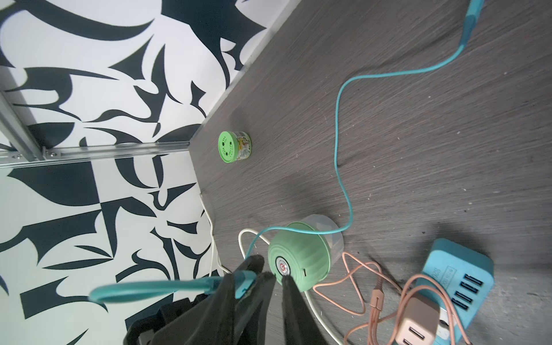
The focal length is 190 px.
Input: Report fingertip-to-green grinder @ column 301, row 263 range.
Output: approximately 17.4 centimetres
